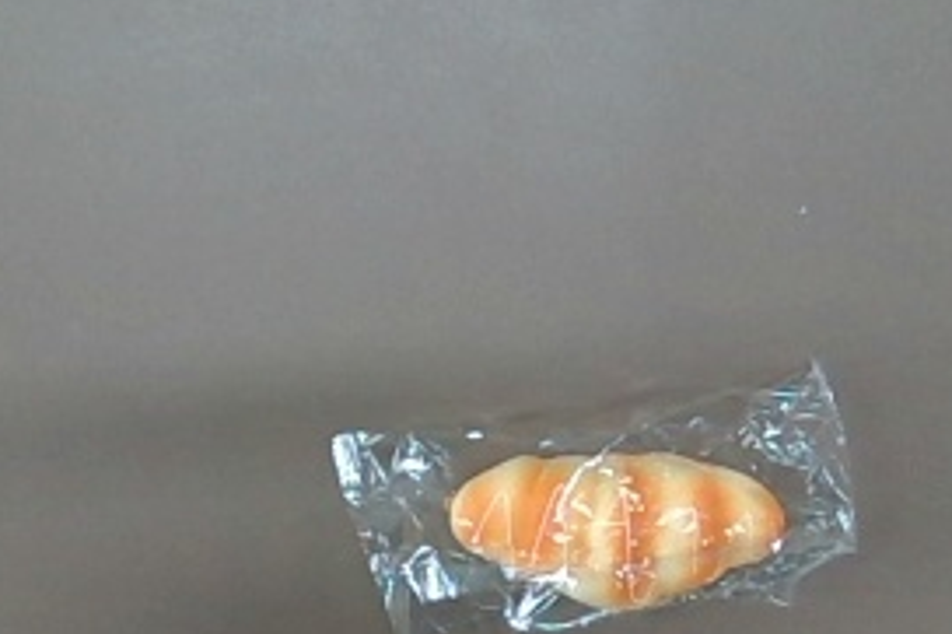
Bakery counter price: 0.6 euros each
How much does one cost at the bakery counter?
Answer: One costs 0.6 euros.
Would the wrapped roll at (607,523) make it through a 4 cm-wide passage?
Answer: no
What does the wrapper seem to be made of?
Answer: Clear, crinkly plastic
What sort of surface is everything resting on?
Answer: A plain grey-brown surface
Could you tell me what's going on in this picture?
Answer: A single item that looks like a small croissant or bread roll, striped in orange and cream, lies near the bottom of the view. It is sealed in a shiny see-through wrapper. The rest of the plain grey-brown background is almost empty.
